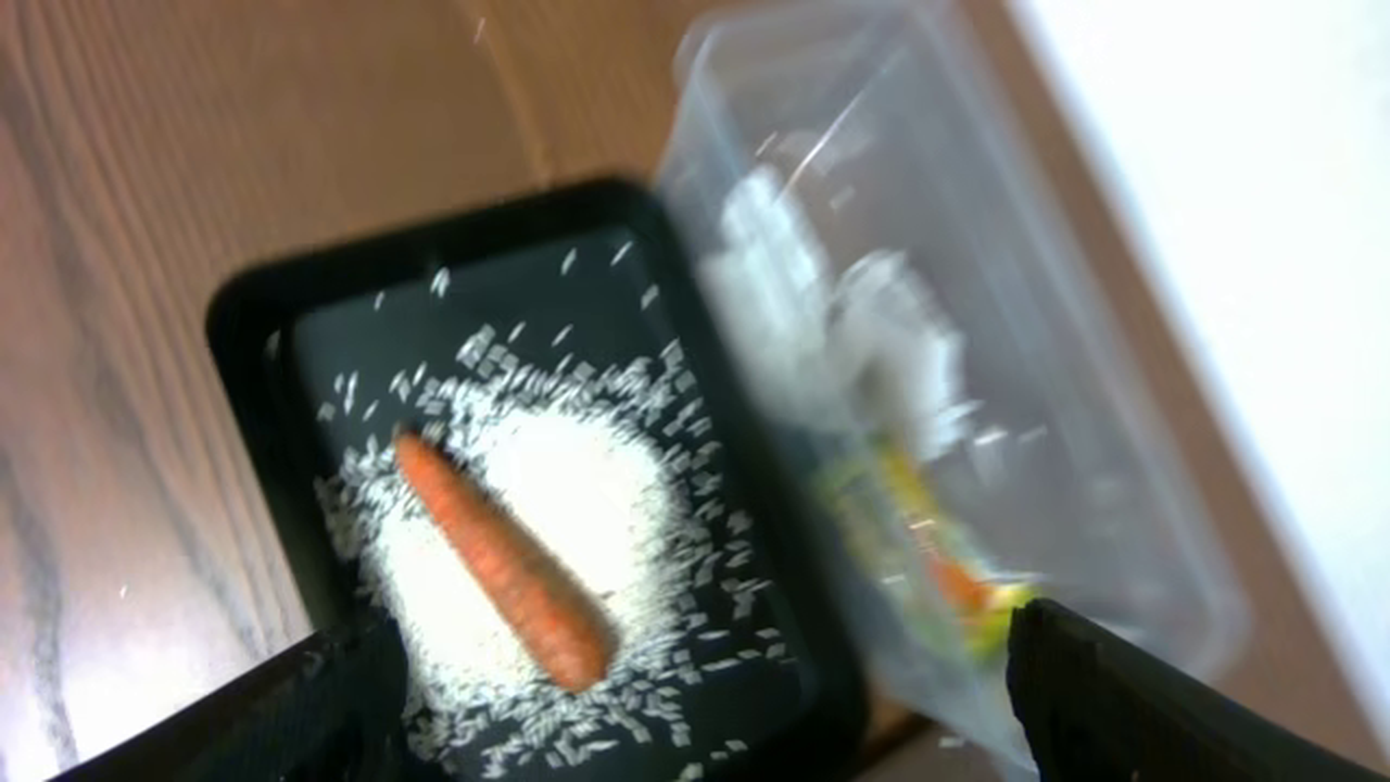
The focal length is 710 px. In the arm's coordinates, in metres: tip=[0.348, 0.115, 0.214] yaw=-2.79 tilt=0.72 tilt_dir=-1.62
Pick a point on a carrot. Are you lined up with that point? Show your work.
Carrot: pixel (544, 604)
Going straight down, the gripper lands at: (533, 570)
Offset right in the picture ≈ 0.005 m
Offset up in the picture ≈ -0.013 m
Picture right, in the arm's axes = (cos(yaw), sin(yaw)) = (cos(-2.79), sin(-2.79)) = (-0.939, -0.344)
Picture up, in the arm's axes = (-sin(yaw), cos(yaw)) = (0.344, -0.939)
Move = offset right × picture right + offset up × picture up = 0.005 × (-0.939, -0.344) + (-0.013) × (0.344, -0.939) = (-0.009, 0.010) m
New position = tip + move = (0.348, 0.115) + (-0.009, 0.010) = (0.339, 0.125) m
Length of the move = √((-0.009)² + 0.010²) = 0.013 m
Lined up (within 0.02 m)? 0.013 < 0.02, so yes
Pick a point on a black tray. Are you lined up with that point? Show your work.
Black tray: pixel (307, 324)
Going straight down, the gripper lands at: (533, 570)
Offset right in the picture ≈ -0.097 m
Offset up in the picture ≈ 0.099 m
Picture right, in the arm's axes = (cos(yaw), sin(yaw)) = (cos(-2.79), sin(-2.79)) = (-0.939, -0.344)
Picture up, in the arm's axes = (-sin(yaw), cos(yaw)) = (0.344, -0.939)
Move = offset right × picture right + offset up × picture up = -0.097 × (-0.939, -0.344) + 0.099 × (0.344, -0.939) = (0.125, -0.060) m
New position = tip + move = (0.348, 0.115) + (0.125, -0.060) = (0.473, 0.055) m
Length of the move = √(0.125² + (-0.060)²) = 0.139 m
Lined up (within 0.02 m)? 0.139 ≥ 0.02, so no
